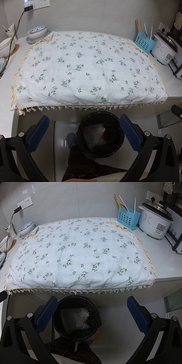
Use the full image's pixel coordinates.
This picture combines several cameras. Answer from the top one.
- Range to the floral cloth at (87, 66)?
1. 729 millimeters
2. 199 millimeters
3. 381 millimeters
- 3.
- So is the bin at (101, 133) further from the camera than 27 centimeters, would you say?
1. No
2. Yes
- 2.
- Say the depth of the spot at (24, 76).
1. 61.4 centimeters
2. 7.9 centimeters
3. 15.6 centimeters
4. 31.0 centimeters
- 4.
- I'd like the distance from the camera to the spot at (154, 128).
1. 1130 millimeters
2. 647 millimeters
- 1.
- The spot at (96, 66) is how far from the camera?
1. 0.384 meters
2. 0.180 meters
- 1.
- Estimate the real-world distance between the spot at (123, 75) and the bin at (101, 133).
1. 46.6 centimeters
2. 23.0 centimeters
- 1.
